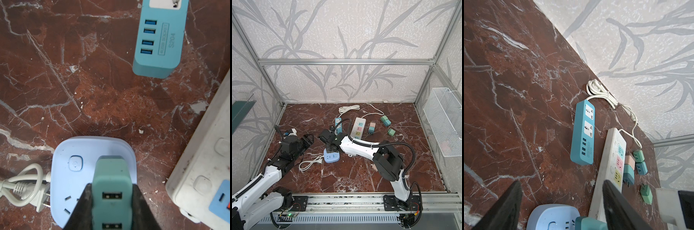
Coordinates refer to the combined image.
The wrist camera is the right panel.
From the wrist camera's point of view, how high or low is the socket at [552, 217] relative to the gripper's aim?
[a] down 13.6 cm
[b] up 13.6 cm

a

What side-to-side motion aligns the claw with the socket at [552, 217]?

Left 1.4 cm.

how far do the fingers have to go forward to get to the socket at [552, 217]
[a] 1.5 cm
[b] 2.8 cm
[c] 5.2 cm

c

